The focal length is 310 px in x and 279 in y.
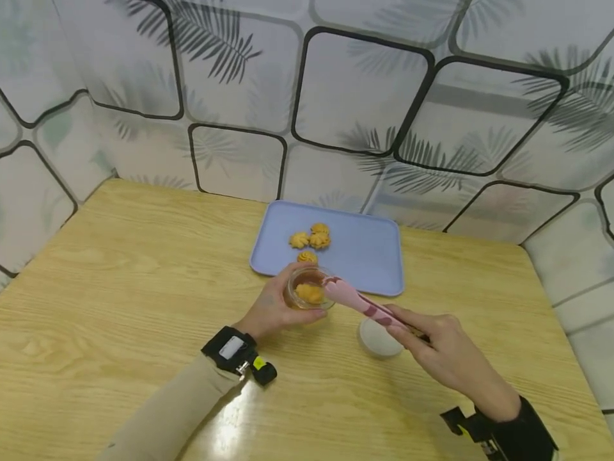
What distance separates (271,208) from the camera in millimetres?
686

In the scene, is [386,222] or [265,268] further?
[386,222]

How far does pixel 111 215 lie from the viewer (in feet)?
2.06

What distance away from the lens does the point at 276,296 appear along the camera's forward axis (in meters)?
0.45

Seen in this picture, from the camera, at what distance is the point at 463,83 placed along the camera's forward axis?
459mm

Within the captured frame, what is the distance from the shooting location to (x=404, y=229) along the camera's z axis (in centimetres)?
73.2

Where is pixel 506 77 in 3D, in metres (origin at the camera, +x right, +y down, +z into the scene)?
(0.285, -0.243, 0.448)

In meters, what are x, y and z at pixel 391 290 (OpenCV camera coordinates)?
(0.163, 0.128, 0.599)

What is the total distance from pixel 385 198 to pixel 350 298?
0.33 m

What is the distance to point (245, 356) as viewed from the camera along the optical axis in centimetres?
42.4

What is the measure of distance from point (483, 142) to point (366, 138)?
194 millimetres

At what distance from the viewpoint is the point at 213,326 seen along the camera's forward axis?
507mm

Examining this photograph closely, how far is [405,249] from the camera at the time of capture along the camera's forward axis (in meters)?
0.68

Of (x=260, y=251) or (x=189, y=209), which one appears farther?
(x=189, y=209)

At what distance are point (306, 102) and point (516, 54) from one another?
30.2 cm

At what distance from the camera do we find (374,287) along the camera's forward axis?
0.60 meters

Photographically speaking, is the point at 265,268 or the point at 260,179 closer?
the point at 265,268

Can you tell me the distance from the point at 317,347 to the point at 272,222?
292 millimetres

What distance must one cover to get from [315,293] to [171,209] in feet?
1.35

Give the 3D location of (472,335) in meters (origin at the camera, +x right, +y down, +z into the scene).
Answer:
(0.294, 0.207, 0.557)

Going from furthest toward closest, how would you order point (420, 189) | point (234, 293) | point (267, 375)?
point (420, 189)
point (234, 293)
point (267, 375)

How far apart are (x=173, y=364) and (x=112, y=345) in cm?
10.0

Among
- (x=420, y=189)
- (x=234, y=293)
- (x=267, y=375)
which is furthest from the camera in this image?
(x=420, y=189)
